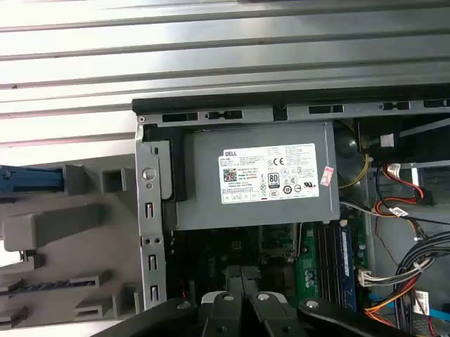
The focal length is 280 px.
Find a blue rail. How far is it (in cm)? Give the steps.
Location: (28, 178)
Opposite edges: (31, 168), (31, 191)
Size in the image = 191 - 168 = 23 px
Real size ~ 2.4 cm
Depth = focal length * real size / size in the image = 280 * 2.4 / 23 = 29.2 cm
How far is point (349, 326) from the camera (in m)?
0.094
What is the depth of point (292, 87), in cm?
38.7
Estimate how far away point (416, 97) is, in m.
0.216
